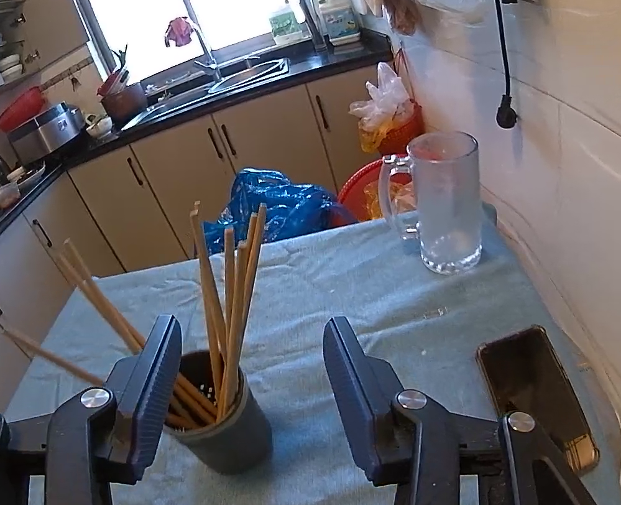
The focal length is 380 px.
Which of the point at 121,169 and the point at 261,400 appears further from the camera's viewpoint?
the point at 121,169

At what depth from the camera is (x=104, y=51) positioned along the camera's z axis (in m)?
1.63

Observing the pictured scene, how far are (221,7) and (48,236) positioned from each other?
4.486 feet

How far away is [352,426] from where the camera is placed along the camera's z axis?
8.6 cm

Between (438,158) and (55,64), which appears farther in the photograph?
(55,64)

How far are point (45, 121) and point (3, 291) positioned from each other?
2.552 ft

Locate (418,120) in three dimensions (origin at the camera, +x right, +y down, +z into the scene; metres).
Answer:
(0.353, -0.406, 1.129)

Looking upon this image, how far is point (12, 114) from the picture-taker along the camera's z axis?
1408 mm

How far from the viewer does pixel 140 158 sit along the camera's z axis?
1.40 m

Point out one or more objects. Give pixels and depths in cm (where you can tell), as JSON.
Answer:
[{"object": "glass mug", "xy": [444, 201]}, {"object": "phone", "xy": [538, 393], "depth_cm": 28.2}]

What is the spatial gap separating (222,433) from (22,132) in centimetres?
166.0

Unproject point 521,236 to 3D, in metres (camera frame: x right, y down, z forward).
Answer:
(0.404, -0.023, 0.649)

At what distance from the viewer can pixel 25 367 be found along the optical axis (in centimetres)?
98.6

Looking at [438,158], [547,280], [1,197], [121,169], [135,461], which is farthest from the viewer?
[121,169]

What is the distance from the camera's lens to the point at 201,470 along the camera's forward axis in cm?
31.1

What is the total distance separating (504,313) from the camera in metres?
0.37

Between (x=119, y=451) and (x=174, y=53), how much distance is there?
2.08 meters

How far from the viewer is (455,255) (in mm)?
435
